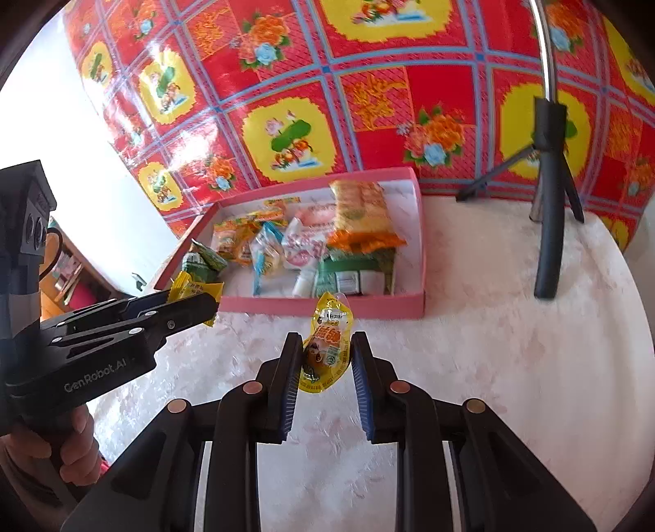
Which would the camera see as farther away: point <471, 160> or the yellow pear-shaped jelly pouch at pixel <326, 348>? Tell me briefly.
The more distant is point <471, 160>.
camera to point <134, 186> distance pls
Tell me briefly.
Roughly 397 millimetres from the viewpoint.
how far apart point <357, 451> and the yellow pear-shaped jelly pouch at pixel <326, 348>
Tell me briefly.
Around 76 millimetres, point to point.
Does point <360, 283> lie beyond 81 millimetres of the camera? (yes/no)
Yes.
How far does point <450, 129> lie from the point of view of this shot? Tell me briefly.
Roughly 195 millimetres from the viewpoint.
